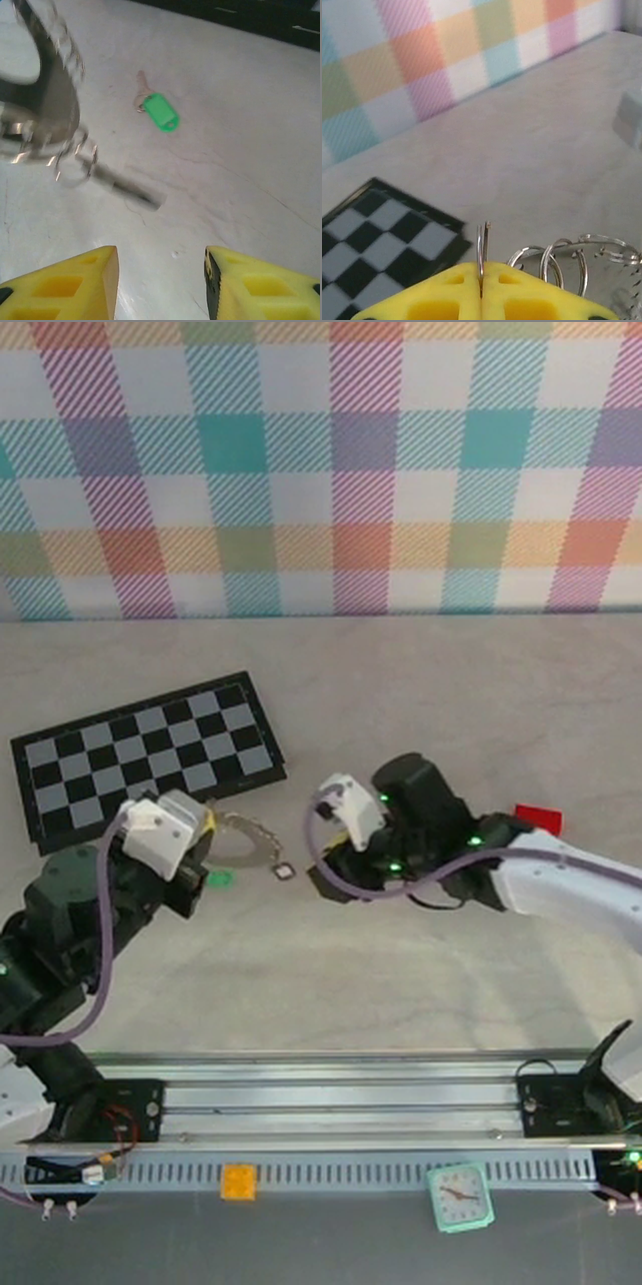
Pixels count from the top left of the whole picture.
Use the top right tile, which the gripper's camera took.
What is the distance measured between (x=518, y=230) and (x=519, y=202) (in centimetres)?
4.7

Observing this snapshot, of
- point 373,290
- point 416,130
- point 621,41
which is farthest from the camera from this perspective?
point 621,41

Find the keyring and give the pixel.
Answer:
(620, 249)

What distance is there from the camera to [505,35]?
70.2 centimetres

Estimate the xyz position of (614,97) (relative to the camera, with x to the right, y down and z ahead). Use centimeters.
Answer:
(24.2, -11.4, 61.0)

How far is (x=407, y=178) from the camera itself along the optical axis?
0.54 meters

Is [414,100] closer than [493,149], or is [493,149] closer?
[493,149]

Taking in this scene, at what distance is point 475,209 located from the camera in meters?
0.46

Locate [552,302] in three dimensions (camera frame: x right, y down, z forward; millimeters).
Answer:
(15, 30, 71)

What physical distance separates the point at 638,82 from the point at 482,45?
310 mm

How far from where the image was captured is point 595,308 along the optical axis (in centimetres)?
6.7

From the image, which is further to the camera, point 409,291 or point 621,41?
point 621,41

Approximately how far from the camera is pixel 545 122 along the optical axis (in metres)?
0.59

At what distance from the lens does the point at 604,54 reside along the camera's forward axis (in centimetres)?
74.9

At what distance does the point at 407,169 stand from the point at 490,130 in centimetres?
16.1

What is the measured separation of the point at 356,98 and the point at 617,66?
1.713 feet

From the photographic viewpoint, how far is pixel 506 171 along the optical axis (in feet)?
1.68

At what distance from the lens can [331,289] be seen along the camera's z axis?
359mm
